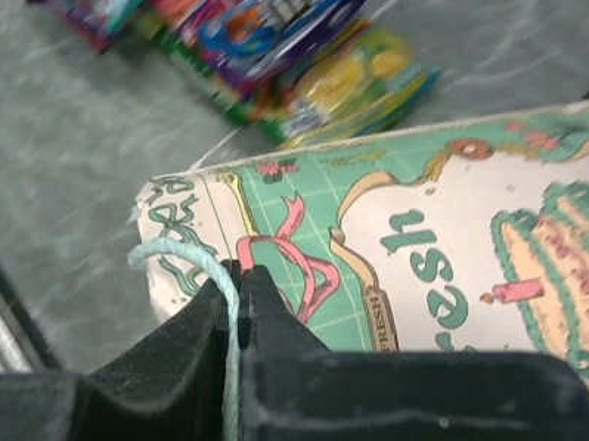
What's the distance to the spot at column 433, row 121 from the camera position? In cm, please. 43.9
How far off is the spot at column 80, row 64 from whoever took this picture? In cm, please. 49.9
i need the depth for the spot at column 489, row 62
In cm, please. 44.6
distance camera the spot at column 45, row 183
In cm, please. 46.9
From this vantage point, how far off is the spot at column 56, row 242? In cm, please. 45.1
